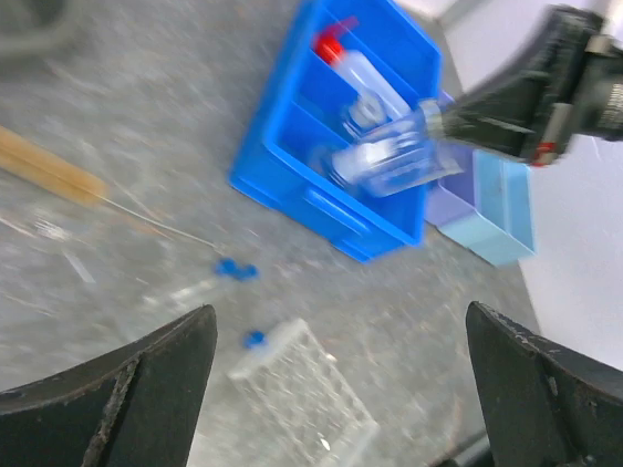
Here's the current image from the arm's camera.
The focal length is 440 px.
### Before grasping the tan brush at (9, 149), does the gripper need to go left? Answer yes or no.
Yes.

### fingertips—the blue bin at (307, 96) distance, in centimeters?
About 43.7 centimeters.

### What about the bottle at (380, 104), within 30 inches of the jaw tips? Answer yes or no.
Yes.

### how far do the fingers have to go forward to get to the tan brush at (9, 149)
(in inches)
About 6.7 inches.

